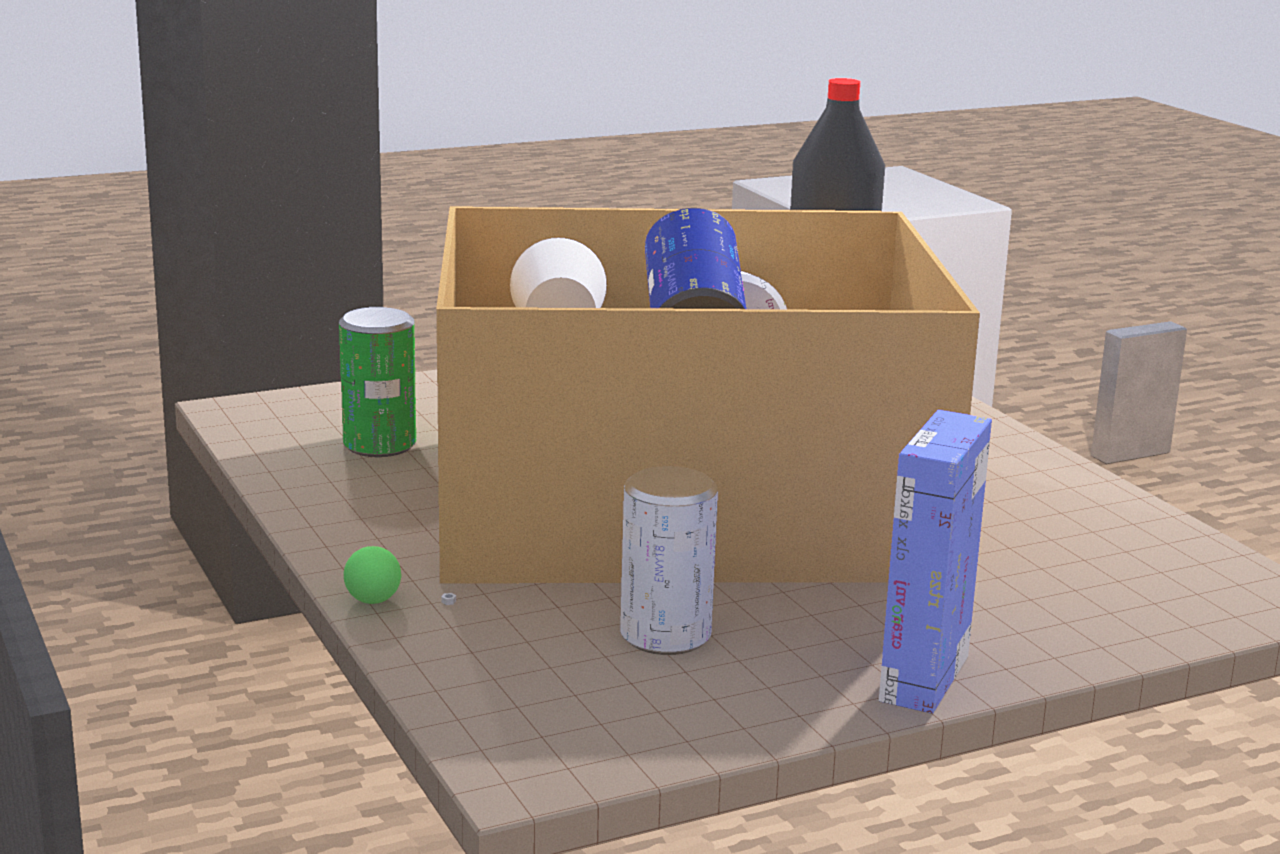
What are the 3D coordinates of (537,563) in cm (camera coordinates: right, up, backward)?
(-7.9, -10.5, -143.2)

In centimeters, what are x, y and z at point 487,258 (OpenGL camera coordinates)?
(-13.4, 14.9, -164.8)

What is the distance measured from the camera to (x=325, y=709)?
2773 millimetres

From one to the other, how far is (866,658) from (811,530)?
135 millimetres

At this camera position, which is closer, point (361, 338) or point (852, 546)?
point (852, 546)

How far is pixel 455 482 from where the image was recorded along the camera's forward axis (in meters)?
1.40

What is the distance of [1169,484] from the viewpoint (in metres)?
3.69

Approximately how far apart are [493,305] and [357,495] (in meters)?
0.21

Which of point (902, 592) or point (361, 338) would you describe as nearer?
point (902, 592)

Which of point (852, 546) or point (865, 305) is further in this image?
point (865, 305)

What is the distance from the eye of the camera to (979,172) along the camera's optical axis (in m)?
6.21

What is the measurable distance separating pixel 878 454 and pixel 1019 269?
12.541 ft

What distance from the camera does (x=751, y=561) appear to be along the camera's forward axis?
1.44 metres

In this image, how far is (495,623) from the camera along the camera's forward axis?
137.2 centimetres

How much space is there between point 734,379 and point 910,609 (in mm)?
239

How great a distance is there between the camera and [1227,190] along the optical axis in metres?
6.06

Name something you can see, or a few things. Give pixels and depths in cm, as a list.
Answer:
- cup (558, 276): 150.6 cm

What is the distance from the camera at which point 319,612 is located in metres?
1.39
